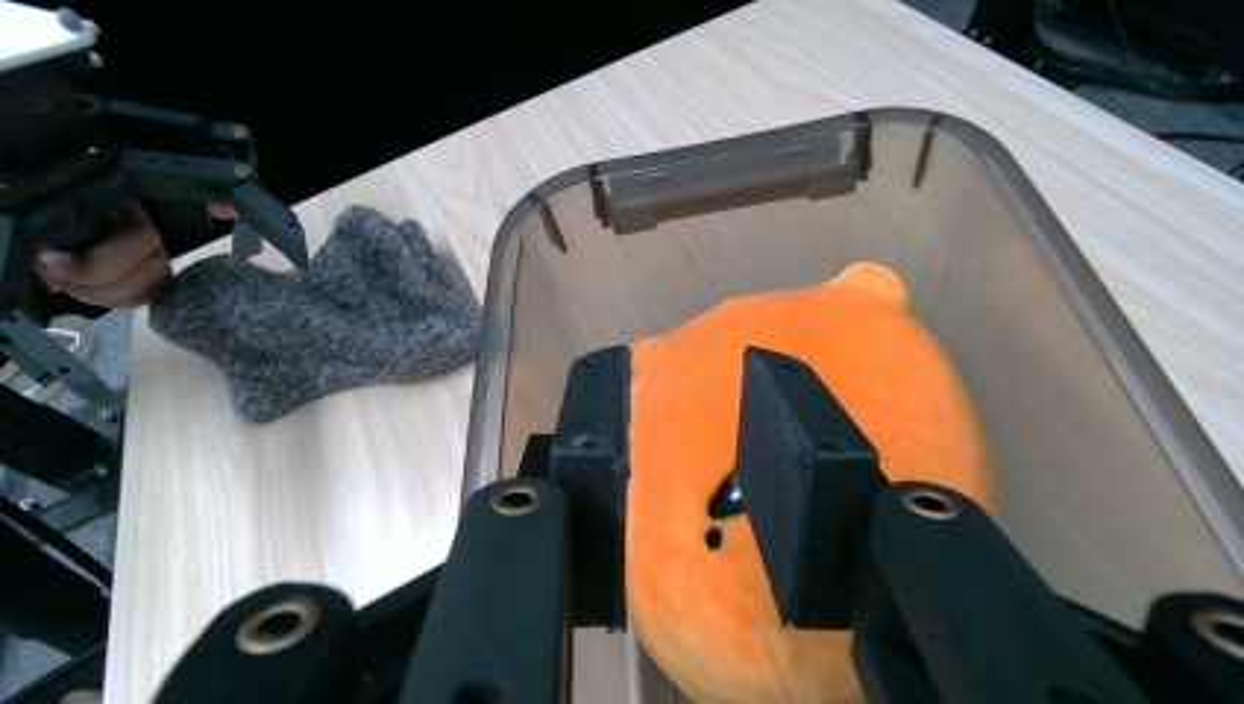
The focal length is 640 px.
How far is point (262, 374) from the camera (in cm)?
34.8
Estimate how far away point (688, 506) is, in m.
0.176
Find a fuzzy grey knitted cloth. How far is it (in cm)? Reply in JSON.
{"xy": [359, 321], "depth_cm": 34.0}
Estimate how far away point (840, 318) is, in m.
0.201
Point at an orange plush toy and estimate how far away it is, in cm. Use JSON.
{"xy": [840, 324], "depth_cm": 19.8}
